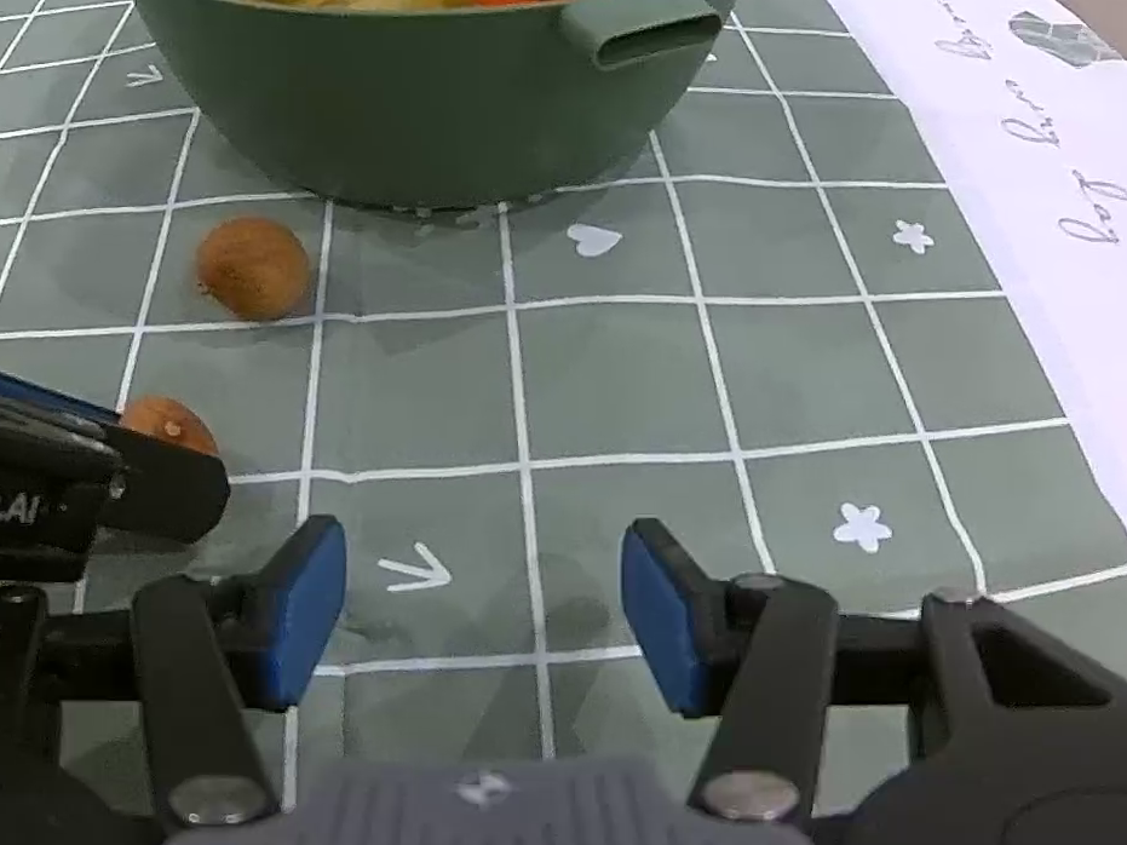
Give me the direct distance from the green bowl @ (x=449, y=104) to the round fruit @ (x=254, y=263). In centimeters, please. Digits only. 6.0
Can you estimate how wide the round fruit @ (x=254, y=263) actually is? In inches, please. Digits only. 1.1
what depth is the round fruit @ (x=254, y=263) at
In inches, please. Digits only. 8.4
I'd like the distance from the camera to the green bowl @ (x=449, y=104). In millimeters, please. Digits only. 199
